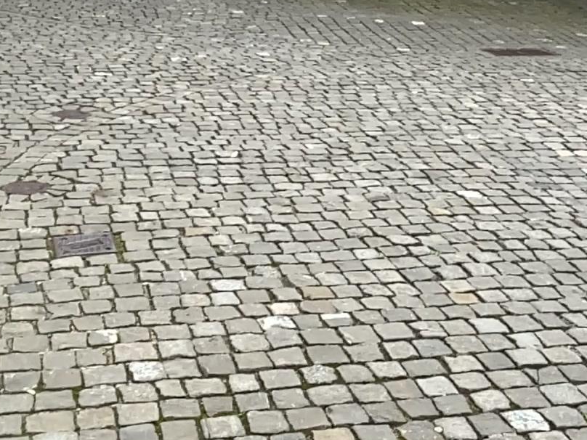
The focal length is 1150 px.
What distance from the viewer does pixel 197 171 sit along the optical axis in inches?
197

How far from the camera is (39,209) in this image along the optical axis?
14.7 feet

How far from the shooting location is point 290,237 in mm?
4266

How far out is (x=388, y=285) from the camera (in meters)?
3.82

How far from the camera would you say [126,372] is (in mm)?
3137

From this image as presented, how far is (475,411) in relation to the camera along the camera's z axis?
2990mm

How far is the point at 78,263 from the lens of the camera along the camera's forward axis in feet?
12.8

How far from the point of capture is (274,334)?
3.40 m
